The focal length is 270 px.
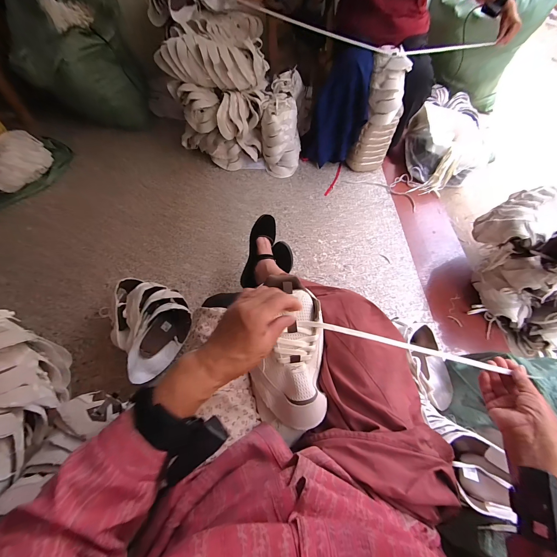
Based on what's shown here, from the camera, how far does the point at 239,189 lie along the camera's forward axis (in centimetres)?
124.5

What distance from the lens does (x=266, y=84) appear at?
4.227ft

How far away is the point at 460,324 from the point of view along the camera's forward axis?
0.906 metres

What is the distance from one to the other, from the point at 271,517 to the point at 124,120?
1771mm

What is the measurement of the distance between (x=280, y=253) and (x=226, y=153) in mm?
733

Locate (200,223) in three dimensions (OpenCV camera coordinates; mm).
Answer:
(-325, -228, 1127)

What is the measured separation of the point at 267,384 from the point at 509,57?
2.226 metres

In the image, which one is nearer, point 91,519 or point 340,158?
point 91,519

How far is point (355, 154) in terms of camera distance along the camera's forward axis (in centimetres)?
125.1

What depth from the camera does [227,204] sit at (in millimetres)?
1194

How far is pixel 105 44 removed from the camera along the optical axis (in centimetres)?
125.8

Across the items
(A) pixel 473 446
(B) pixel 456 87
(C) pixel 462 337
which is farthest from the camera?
(B) pixel 456 87

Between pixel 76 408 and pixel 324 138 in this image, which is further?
pixel 324 138

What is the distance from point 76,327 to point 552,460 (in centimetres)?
111.5

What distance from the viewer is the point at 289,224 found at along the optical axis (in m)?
1.130

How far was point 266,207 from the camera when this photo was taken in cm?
118.4

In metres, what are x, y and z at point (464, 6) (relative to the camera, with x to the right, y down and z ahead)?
(0.950, -1.392, 1.383)

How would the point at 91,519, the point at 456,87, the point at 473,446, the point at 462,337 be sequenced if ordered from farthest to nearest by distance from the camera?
1. the point at 456,87
2. the point at 462,337
3. the point at 473,446
4. the point at 91,519

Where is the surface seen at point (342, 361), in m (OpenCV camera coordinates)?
(0.101, 0.132, 0.428)

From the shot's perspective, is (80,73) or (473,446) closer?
(473,446)

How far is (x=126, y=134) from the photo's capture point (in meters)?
1.452

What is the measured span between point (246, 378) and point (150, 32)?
185.3 cm

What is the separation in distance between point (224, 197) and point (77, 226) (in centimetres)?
60.3
